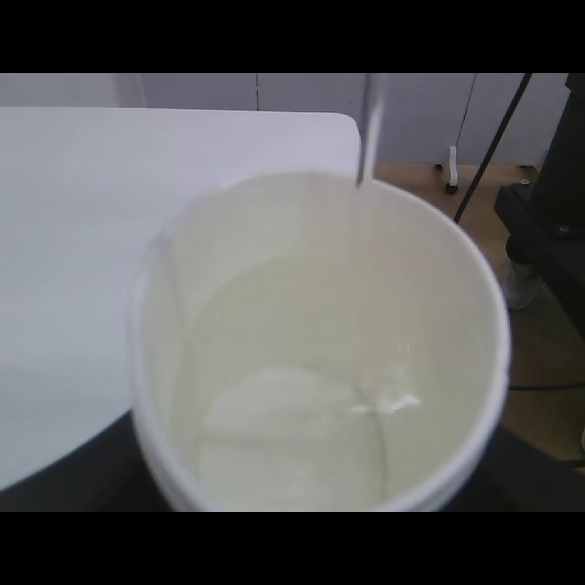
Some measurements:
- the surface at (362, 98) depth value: 172.5 cm
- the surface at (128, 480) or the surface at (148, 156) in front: The surface at (128, 480)
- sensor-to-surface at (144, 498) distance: 7.3 cm
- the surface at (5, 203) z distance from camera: 41.0 cm
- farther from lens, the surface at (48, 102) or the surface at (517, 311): The surface at (517, 311)
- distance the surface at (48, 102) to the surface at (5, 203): 75.3 cm
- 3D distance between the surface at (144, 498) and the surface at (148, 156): 46.8 cm
